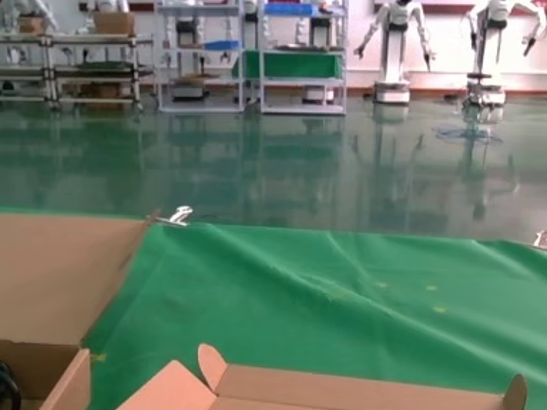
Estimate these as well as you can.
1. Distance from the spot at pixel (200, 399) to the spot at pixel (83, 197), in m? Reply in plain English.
Measured in 3D, the distance from the spot at pixel (83, 197) to the spot at pixel (200, 399) is 2.851 m.
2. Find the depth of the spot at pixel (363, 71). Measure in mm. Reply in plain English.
Seen from the camera, the spot at pixel (363, 71) lies at a depth of 5821 mm.
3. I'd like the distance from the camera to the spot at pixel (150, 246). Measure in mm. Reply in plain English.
Along the camera's viewing axis, the spot at pixel (150, 246) is 756 mm out.
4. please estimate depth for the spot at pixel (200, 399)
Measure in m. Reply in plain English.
The estimated depth of the spot at pixel (200, 399) from the camera is 0.426 m.
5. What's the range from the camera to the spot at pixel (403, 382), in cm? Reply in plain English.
The spot at pixel (403, 382) is at a depth of 48.7 cm.
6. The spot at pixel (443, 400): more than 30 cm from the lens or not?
yep
